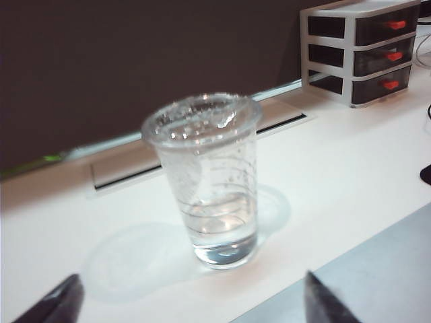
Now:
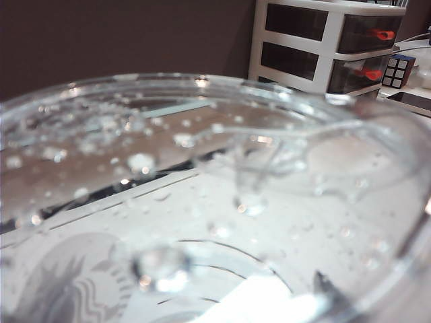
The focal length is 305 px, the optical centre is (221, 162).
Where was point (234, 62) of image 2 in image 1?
[288, 62]
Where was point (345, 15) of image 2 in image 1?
[356, 19]
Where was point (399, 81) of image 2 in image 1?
out of view
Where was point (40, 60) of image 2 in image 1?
[164, 84]
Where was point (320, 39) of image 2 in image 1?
[343, 37]
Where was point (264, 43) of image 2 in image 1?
[309, 45]
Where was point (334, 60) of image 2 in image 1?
[354, 52]
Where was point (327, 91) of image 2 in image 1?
[353, 75]
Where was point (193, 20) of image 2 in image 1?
[252, 41]
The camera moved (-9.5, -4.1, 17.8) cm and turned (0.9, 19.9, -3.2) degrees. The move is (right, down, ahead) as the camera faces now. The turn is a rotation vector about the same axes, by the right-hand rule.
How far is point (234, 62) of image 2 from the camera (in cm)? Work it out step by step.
In image 1: (288, 62)
Lens distortion: small
Corrected for the turn = (288, 62) rotated by (-0.9, -19.9, 3.2) degrees = (186, 70)
Parallax in x = 186 - 234 = -48 px
Pixels from centre = 186 - 221 = -35 px
Depth = (focal length · move right - pixels from centre · move ahead) / parallax = (305 · (-9.5) - (-35) · 17.8) / (-48) = (-2897.5 - (-623)) / (-48) = -2274.5 / (-48) = 47.4 cm
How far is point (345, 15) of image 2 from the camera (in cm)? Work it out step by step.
In image 1: (356, 19)
Lens distortion: small
Corrected for the turn = (356, 19) rotated by (-0.9, -19.9, 3.2) degrees = (248, 41)
Parallax in x = 248 - 345 = -97 px
Pixels from centre = 248 - 221 = 27 px
Depth = (focal length · move right - pixels from centre · move ahead) / parallax = (305 · (-9.5) - 27 · 17.8) / (-97) = (-2897.5 - 480.6) / (-97) = -3378.1 / (-97) = 34.8 cm
